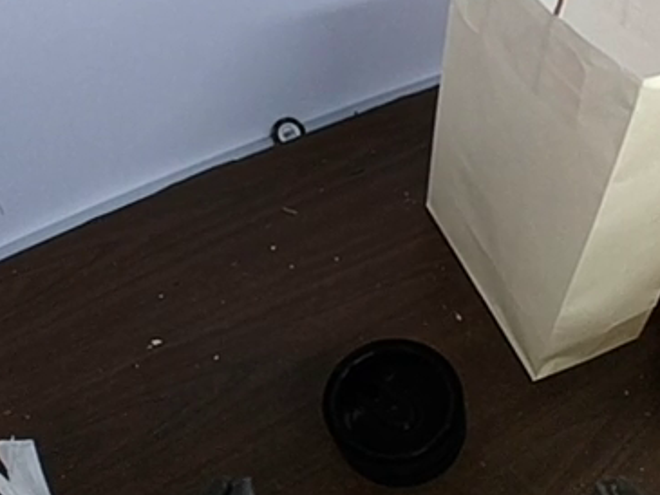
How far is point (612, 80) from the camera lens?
0.266 metres

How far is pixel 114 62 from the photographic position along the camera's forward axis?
1.762ft

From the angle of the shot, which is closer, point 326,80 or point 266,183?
point 266,183

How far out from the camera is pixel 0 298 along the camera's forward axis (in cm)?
52.8

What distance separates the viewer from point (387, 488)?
1.316 ft

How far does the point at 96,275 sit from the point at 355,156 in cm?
29.1

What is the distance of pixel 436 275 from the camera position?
525 mm

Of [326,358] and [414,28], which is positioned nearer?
[326,358]

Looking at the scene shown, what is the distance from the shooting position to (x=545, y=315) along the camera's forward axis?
39.5cm

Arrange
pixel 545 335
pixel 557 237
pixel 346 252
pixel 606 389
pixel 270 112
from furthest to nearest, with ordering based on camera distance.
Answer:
pixel 270 112 > pixel 346 252 > pixel 606 389 > pixel 545 335 > pixel 557 237

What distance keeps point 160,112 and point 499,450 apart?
45.1 cm

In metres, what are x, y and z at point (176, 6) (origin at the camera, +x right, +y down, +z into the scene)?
(-0.150, -0.223, 0.532)

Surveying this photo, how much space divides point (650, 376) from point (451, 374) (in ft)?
0.620

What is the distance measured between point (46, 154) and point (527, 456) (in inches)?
20.03

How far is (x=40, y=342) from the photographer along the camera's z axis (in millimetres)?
495

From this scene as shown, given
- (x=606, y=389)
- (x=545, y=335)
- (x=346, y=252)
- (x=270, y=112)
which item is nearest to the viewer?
(x=545, y=335)

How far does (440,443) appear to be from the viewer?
1.179 feet

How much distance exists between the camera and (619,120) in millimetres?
272

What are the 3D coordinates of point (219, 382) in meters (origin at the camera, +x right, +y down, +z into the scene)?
(-0.087, 0.105, 0.465)

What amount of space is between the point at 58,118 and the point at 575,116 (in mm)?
465

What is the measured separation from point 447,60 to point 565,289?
0.660ft

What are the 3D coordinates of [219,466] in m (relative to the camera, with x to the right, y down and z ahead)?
(-0.082, 0.158, 0.418)

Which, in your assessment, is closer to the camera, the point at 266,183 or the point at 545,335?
the point at 545,335
